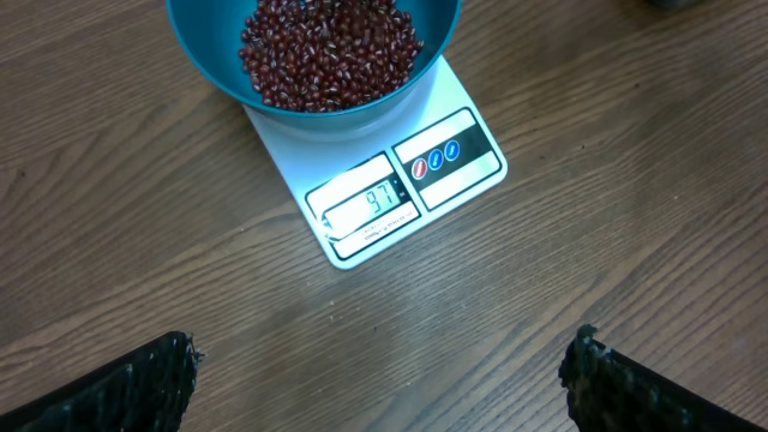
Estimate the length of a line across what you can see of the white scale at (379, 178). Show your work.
Physical span ≈ 15.1 cm
Opposite edges: (292, 191), (467, 94)
Span in the image = √((467 − 292)² + (191 − 94)²) = 200 px
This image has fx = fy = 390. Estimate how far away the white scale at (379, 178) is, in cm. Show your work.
Depth = focal length × physical span ÷ span in the image = 390 × 15.1 ÷ 200 = 29.4 cm
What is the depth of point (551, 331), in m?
0.29
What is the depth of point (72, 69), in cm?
31.5
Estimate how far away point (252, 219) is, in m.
0.30
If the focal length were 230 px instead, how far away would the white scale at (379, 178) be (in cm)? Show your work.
Depth = focal length × physical span ÷ span in the image = 230 × 15.1 ÷ 200 = 17.4 cm
